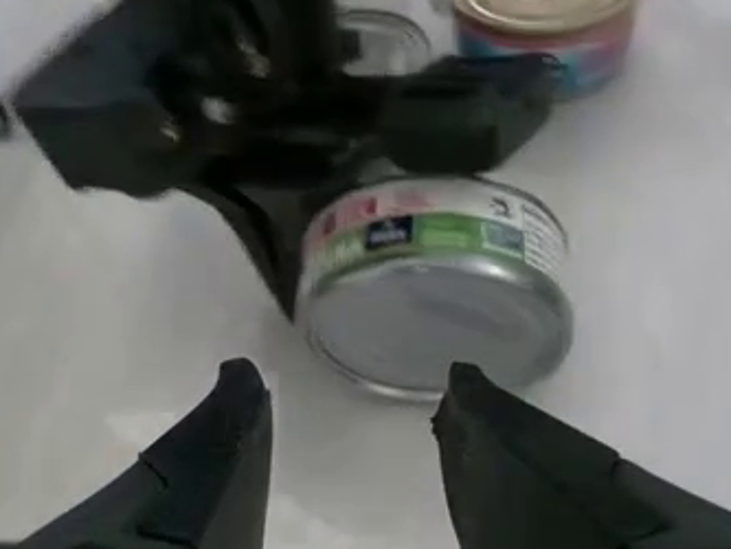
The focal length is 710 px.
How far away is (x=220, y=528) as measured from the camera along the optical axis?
0.065 meters

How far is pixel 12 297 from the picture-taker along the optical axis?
314mm

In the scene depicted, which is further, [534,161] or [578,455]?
[534,161]

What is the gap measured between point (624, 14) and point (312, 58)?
0.546ft

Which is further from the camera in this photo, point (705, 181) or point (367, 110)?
point (705, 181)

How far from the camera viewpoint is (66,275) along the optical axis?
318 millimetres

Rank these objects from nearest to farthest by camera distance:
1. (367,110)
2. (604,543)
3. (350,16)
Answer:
(604,543)
(367,110)
(350,16)

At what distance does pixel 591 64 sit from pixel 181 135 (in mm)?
211

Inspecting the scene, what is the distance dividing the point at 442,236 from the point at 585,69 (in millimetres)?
166

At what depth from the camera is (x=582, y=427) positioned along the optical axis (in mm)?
245

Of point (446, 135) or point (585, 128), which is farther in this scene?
point (585, 128)

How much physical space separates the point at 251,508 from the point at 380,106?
5.67 inches

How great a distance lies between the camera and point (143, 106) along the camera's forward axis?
0.557 feet

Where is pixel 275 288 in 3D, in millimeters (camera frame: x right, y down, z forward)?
(-35, 5, 267)

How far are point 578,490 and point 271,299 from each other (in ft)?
0.765

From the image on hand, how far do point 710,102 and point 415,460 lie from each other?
0.209 meters

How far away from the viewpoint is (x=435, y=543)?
227 millimetres

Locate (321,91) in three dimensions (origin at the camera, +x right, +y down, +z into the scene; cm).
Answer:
(-1.4, -5.6, 22.0)

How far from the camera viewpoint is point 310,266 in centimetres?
21.5

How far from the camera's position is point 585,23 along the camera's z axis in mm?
307

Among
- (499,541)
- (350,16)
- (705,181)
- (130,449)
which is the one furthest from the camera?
(350,16)

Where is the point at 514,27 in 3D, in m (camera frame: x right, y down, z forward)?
(0.063, -0.106, 0.313)

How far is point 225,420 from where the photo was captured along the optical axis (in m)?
0.083
